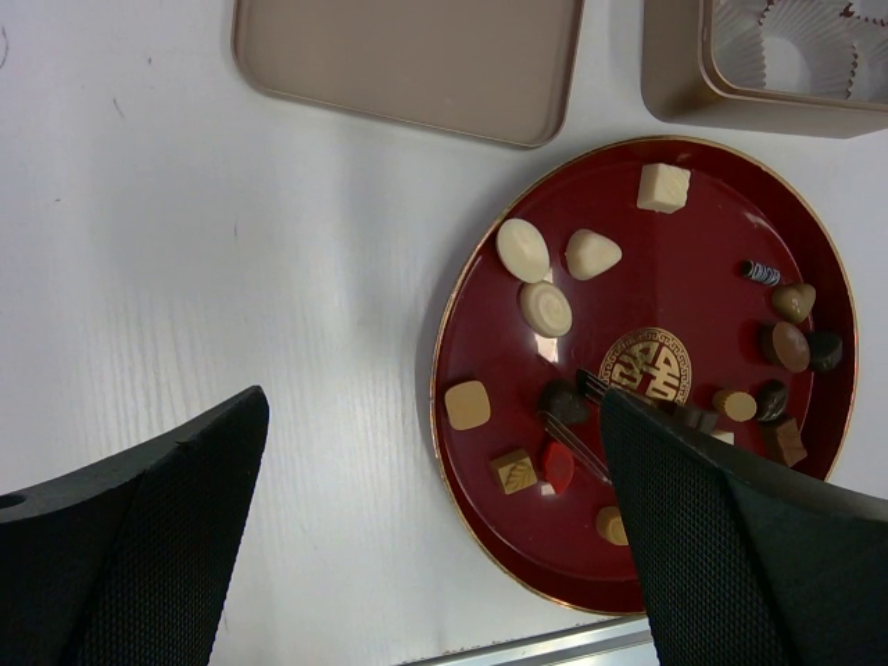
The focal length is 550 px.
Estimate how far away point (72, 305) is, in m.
0.275
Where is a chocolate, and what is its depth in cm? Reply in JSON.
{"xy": [526, 250], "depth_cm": 31.1}
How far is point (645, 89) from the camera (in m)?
0.334
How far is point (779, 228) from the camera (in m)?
0.367
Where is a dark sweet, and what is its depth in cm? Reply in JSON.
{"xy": [562, 403], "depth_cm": 32.8}
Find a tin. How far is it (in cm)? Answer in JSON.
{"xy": [666, 83], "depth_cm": 31.6}
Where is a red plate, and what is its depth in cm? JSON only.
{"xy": [694, 265], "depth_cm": 35.7}
